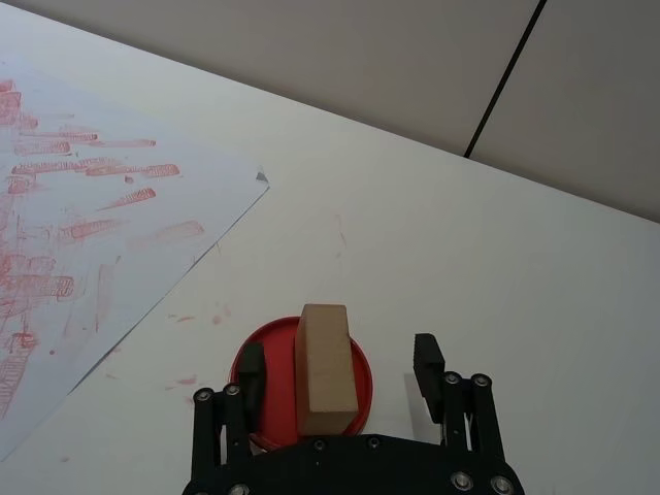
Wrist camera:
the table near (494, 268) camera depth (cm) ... 27.8
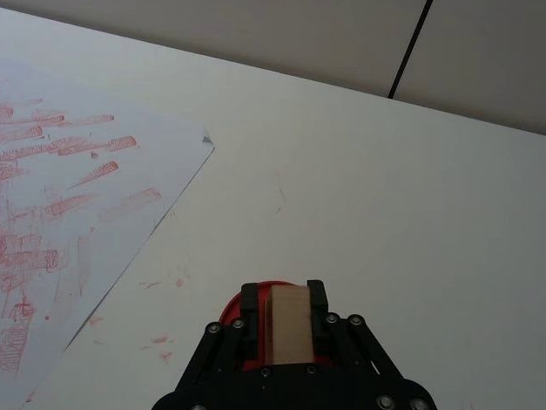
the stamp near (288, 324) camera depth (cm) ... 14.3
